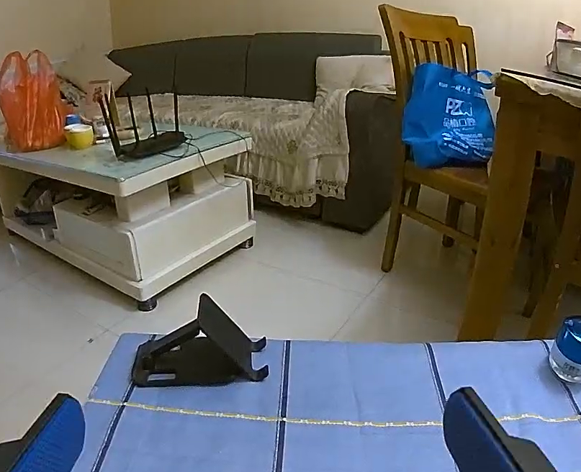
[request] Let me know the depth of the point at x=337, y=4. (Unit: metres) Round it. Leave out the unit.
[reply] 2.33
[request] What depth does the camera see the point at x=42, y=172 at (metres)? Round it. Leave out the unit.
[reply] 1.41
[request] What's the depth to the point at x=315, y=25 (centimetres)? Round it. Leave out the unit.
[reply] 244
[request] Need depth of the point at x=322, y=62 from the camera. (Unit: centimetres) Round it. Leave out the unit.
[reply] 221
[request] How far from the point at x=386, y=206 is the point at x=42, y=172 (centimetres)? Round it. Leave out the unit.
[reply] 140
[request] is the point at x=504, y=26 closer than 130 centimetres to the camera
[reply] no
